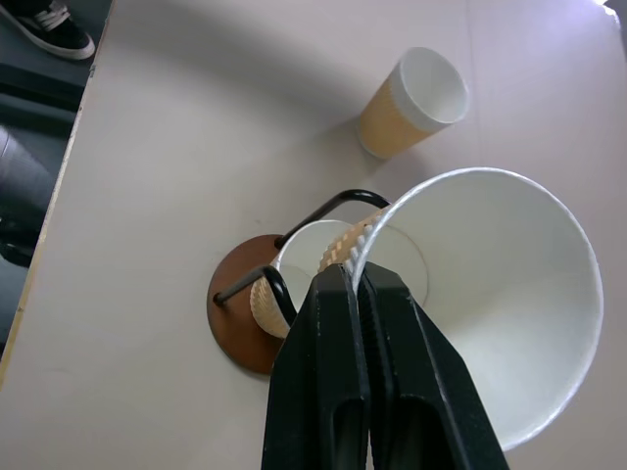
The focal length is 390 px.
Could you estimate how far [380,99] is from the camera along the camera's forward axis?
33.6 cm

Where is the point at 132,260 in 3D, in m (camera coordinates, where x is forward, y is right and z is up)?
(0.267, -0.122, -0.018)

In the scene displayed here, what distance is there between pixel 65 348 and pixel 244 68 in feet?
0.867

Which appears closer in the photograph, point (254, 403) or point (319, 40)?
point (254, 403)

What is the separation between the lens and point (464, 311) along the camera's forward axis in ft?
0.462

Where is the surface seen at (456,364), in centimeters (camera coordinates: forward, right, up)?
(6.3, 2.4, -2.1)

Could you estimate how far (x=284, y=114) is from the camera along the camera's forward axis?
0.353 metres

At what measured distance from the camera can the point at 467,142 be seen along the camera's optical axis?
0.449m

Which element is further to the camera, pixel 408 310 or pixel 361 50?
pixel 361 50

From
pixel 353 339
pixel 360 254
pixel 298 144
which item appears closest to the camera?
pixel 353 339

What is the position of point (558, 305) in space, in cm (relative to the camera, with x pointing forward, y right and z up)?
(10.6, 6.9, -2.0)

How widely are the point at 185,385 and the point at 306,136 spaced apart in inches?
9.07

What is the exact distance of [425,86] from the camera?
1.130 ft

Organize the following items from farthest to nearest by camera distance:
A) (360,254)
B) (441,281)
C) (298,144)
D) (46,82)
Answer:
(46,82) > (298,144) > (441,281) > (360,254)

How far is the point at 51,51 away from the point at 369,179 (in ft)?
3.518

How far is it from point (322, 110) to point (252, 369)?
244 mm

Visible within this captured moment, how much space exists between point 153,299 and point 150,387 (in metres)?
0.058

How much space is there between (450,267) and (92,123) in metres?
0.266

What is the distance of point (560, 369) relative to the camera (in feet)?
0.338

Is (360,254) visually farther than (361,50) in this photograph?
No

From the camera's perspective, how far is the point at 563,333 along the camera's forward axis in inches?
4.14

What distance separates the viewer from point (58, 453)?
224 millimetres

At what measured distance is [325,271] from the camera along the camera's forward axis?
8.6cm
